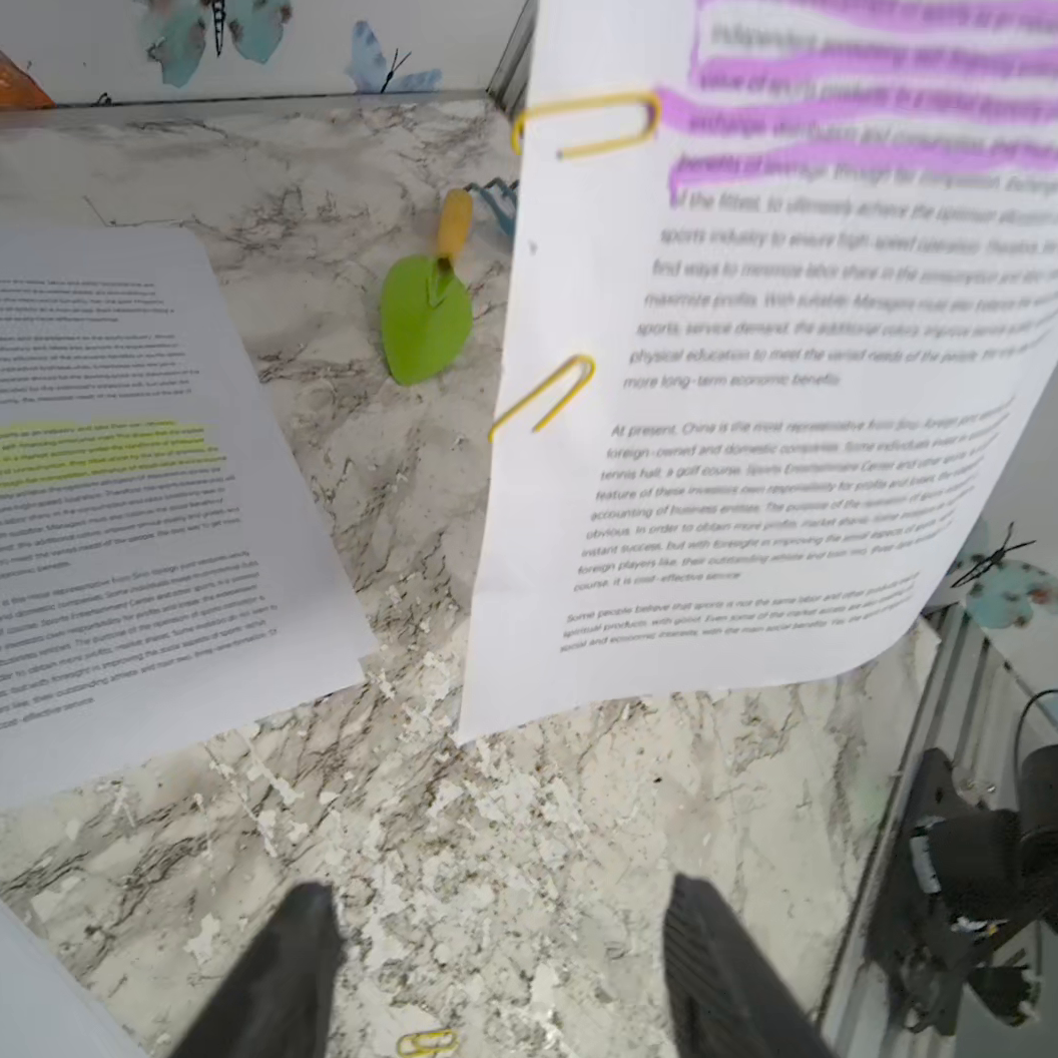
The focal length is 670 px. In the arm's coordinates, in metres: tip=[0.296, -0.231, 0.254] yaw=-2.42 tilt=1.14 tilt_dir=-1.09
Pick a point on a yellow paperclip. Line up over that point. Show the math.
Yellow paperclip: pixel (579, 359)
Spot straight below the gripper: (214, 989)
Error right in the picture ≈ 0.016 m
Error up in the picture ≈ 0.099 m
Picture right, in the arm's axes = (cos(yaw), sin(yaw)) = (cos(-2.42), sin(-2.42)) = (-0.751, -0.661)
Picture up, in the arm's axes = (-sin(yaw), cos(yaw)) = (0.661, -0.751)
Move = error right * picture right + error up * picture up = 0.016 * (-0.751, -0.661) + 0.099 * (0.661, -0.751) = (0.053, -0.085) m
New position = tip + move = (0.296, -0.231) + (0.053, -0.085) = (0.349, -0.316) m
Distance to move = sqrt(0.053^2 + (-0.085)^2) = 0.100 m
Lined up before the move (within 0.02 m)? 0.100 >= 0.02, so no
